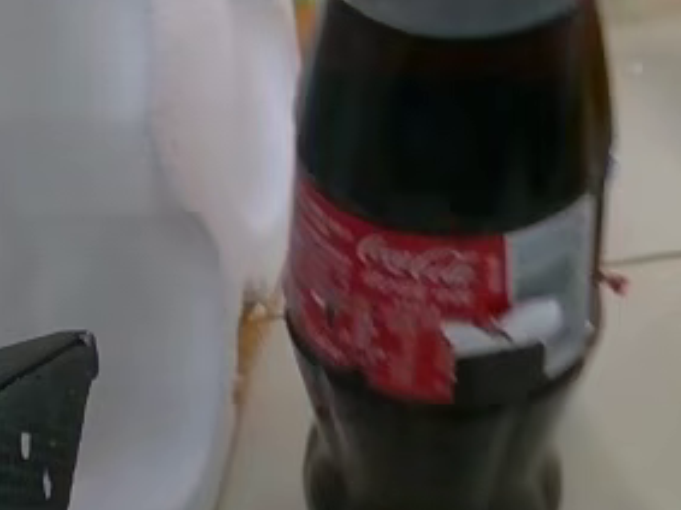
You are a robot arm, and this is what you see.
Operator: How far is the spot at (460, 354) from where the picture was taken? Give it in cm.
Robot: 15.3 centimeters
Operator: Where along the depth axis is the spot at (381, 167), counting from the camera? Give it in cm.
Robot: 14.0 centimeters
Operator: Camera-to-spot at (186, 381) range? Give it in cm.
Robot: 20.8 centimeters
Operator: Any idea how far the spot at (256, 439) is from the spot at (460, 354)? Give it in cm.
Robot: 11.3 centimeters
